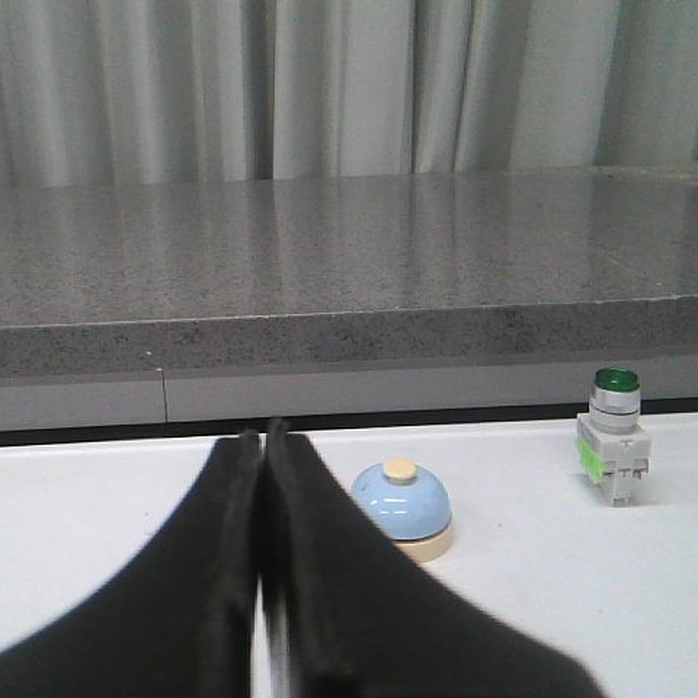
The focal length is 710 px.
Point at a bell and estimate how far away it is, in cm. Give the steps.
Position in the image: (402, 508)
Opposite edges: (371, 465), (442, 536)
Size in the image = sqrt((442 - 371)^2 + (536 - 465)^2) = 100 px
Real size ≈ 5.6 cm
Distance = focal length * real size / size in the image = 710 * 5.6 / 100 = 39.8 cm
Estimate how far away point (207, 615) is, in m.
0.068
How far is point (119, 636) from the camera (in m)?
0.064
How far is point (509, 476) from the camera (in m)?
0.481
